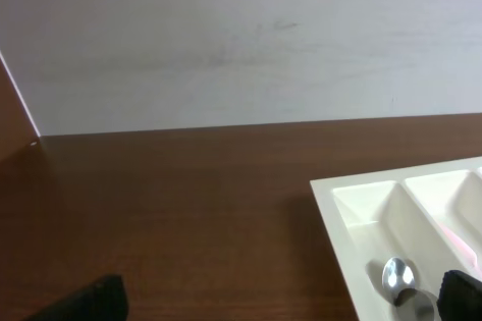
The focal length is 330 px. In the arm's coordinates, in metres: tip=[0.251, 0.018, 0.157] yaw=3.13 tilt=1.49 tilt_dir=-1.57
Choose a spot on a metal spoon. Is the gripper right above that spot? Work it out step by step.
Metal spoon: pixel (414, 305)
Where the gripper would land: below the image
Error right in the image: about 0.092 m
Error up in the image: about 0.107 m
Image right, in the arm's axes = (cos(yaw), sin(yaw)) = (cos(3.13), sin(3.13)) = (-1.000, 0.012)
Image up, in the arm's axes = (-sin(yaw), cos(yaw)) = (-0.012, -1.000)
Move = error right * image right + error up * image up = 0.092 * (-1.000, 0.012) + 0.107 * (-0.012, -1.000) = (-0.093, -0.106) m
Goal = tip + move = (0.251, 0.018) + (-0.093, -0.106) = (0.158, -0.088) m
Distance to move = sqrt((-0.093)^2 + (-0.106)^2) = 0.141 m
Lined up (within 0.02 m)? 0.141 >= 0.02, so no
